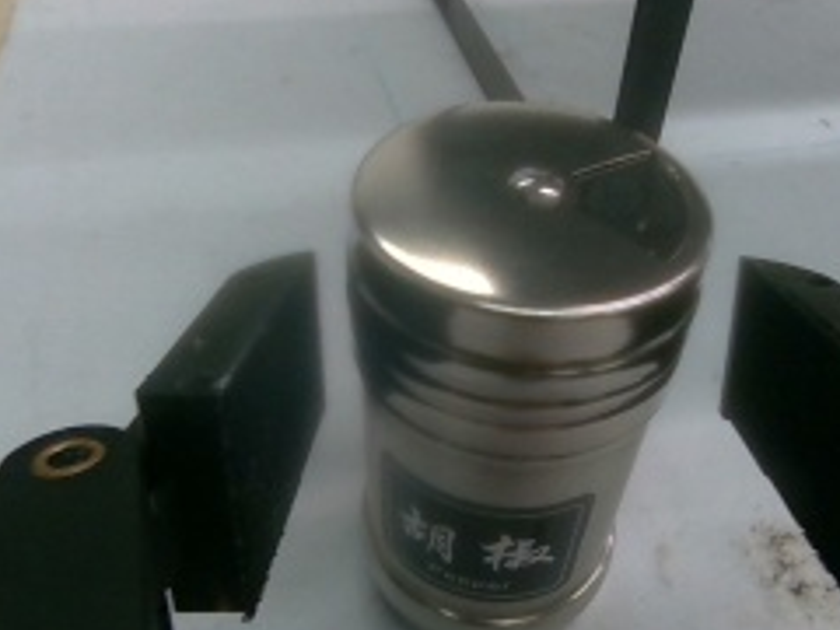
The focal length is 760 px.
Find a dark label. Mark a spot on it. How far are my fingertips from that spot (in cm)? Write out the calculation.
Where the fingertips would meet: pixel (517, 335), depth ≈ 11.4 cm
Dark label: pixel (491, 554), depth ≈ 10.0 cm
Ahead = object depth - fingertip depth = 10.0 - 11.4 = -1.4 cm
Right of the fingertips ≈ -0.4 cm
Down from the fingertips ≈ 2.8 cm
Distance = √(ahead² + right² + down²) = √((-1.4)² + (-0.4)² + 2.8²) = 3.2 cm
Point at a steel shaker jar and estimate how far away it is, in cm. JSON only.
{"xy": [526, 264], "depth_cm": 7.5}
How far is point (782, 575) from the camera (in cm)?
13.7
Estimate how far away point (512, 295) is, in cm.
7.2
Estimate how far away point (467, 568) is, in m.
0.104
